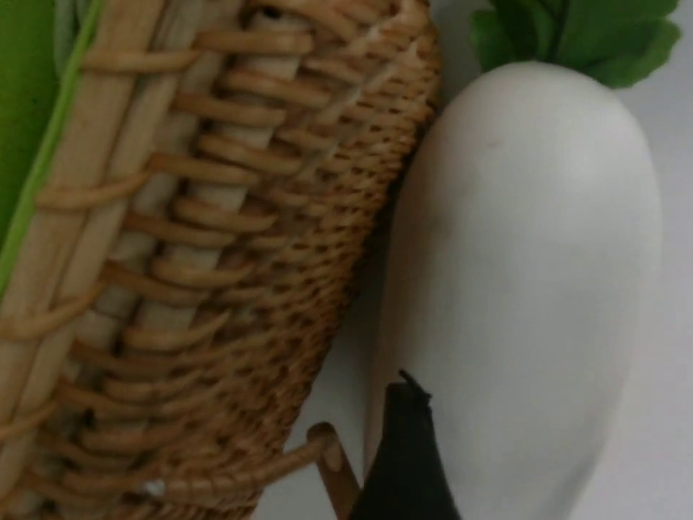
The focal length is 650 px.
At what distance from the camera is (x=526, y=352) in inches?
5.04

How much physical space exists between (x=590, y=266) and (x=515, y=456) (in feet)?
0.138

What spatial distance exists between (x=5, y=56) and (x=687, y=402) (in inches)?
8.55

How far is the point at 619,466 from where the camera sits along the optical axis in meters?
0.170

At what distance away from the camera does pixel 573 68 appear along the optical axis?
0.139 meters

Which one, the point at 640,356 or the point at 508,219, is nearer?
the point at 508,219

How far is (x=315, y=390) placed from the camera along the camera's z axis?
189 mm

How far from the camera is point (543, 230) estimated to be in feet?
0.404

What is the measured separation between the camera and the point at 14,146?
205mm

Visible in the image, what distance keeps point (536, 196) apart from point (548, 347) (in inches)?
1.18

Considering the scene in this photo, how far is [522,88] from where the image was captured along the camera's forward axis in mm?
129

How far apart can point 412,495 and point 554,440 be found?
2.59 inches

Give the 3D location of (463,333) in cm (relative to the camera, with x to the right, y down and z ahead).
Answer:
(2.3, 1.4, 12.8)

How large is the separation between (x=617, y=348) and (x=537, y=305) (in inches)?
0.94

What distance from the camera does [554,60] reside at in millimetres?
138

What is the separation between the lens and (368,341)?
0.602 feet

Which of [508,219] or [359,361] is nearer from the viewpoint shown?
[508,219]

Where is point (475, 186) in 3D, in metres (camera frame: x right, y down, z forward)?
(0.025, -0.014, 0.126)

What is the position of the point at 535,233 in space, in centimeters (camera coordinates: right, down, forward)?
(3.5, -0.5, 12.3)
